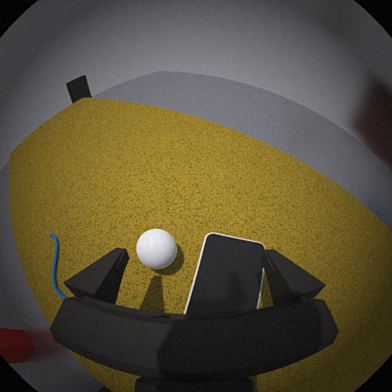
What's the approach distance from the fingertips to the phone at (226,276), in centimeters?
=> 2
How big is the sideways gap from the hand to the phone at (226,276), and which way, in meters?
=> right: 0.03
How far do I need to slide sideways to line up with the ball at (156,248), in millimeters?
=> left: 35
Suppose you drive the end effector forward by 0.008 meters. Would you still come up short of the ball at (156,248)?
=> Yep
